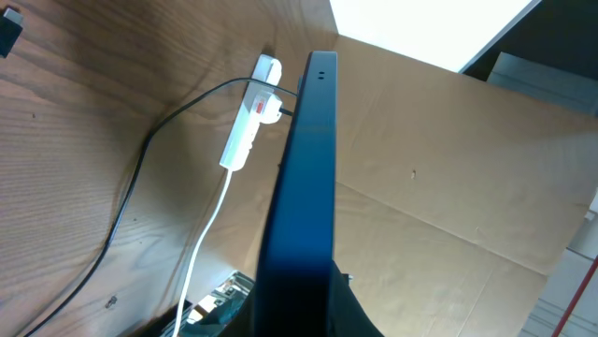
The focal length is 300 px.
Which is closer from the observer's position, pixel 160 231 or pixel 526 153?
pixel 160 231

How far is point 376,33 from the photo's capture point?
81.1 centimetres

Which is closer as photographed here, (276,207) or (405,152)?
(276,207)

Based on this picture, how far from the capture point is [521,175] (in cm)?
77.3

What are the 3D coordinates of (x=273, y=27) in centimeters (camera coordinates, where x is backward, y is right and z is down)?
(-51.1, -4.8, -23.8)

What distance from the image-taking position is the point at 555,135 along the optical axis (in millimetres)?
752

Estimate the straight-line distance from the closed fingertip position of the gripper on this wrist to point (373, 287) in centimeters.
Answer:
87.3

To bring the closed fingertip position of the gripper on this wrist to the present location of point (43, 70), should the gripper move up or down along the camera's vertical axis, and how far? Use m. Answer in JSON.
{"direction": "up", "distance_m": 0.104}

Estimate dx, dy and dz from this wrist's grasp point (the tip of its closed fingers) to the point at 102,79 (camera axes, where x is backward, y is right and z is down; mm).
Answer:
(-165, -171, -111)

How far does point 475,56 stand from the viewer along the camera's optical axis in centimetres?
72.9

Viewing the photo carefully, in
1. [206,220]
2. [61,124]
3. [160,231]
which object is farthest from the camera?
[206,220]

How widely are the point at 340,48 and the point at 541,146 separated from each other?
59.7cm

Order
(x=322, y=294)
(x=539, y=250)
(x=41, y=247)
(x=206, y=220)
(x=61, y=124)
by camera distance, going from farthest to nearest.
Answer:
(x=539, y=250)
(x=206, y=220)
(x=41, y=247)
(x=61, y=124)
(x=322, y=294)

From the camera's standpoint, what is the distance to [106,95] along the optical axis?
0.885ft

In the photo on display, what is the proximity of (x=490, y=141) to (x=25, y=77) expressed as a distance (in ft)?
2.965

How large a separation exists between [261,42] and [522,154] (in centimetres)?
71.3

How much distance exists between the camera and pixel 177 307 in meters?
0.633

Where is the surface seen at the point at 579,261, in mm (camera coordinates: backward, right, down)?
(-2429, 2249, 748)

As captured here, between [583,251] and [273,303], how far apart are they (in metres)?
3.396

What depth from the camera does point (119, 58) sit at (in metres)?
0.267

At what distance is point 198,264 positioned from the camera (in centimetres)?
64.4

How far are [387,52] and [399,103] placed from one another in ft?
0.500

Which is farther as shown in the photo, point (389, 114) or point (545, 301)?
point (545, 301)

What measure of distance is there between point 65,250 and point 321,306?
1.096 ft

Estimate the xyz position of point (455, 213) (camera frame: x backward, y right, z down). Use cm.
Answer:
(-82.0, 41.8, 12.2)

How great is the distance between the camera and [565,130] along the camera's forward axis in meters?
0.747

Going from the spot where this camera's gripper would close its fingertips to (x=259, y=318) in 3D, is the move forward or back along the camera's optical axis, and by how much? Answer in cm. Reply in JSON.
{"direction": "back", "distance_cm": 2.5}
